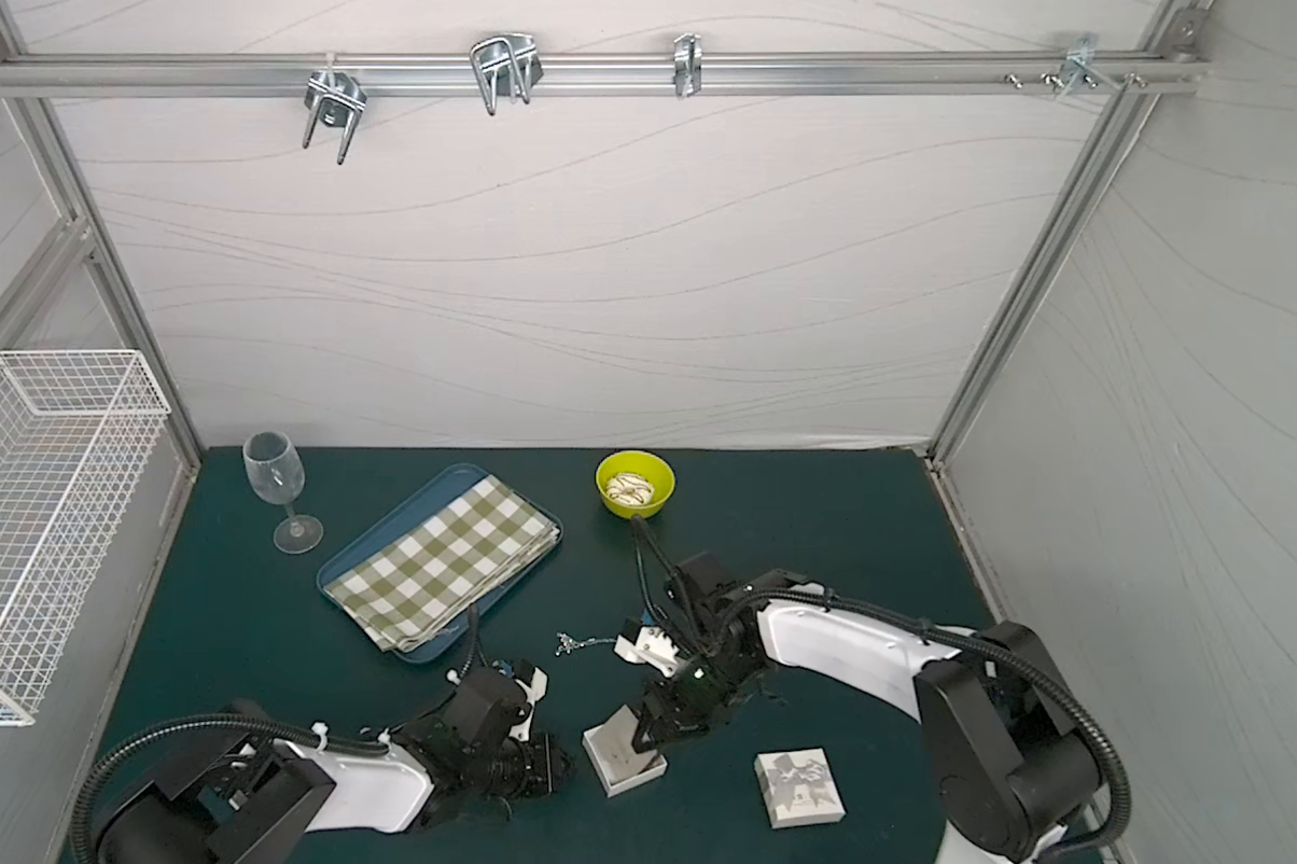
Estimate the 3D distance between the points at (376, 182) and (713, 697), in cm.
69.4
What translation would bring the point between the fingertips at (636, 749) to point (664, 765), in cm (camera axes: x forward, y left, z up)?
0.5, -3.2, -2.0
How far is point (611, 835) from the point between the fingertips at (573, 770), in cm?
8.0
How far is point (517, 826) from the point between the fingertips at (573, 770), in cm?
8.9
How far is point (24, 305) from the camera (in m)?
0.824
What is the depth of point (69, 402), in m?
0.815
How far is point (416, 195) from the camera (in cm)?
94.0
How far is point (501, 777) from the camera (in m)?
0.786
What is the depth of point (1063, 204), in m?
0.948
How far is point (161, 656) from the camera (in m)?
1.017
